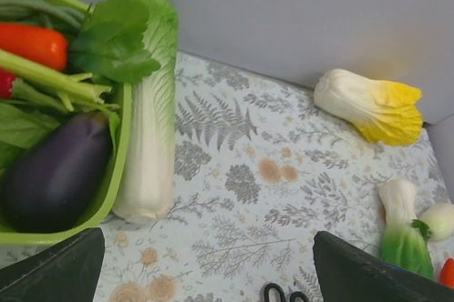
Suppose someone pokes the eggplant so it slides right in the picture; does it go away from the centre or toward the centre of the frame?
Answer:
toward the centre
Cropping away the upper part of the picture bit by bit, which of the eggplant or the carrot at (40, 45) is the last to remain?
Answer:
the eggplant
